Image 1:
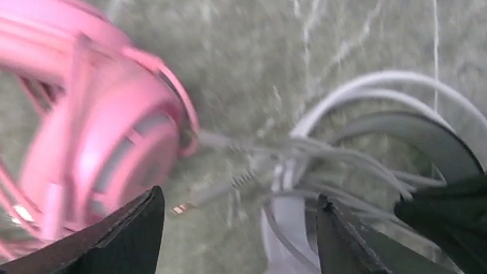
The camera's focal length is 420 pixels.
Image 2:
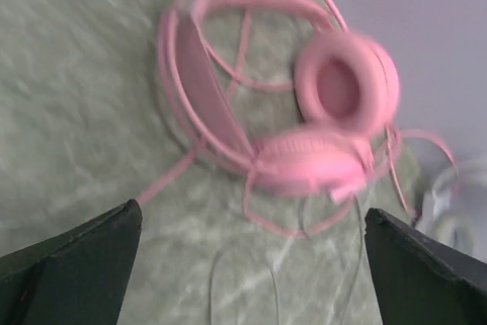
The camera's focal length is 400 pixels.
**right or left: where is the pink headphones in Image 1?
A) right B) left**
B)

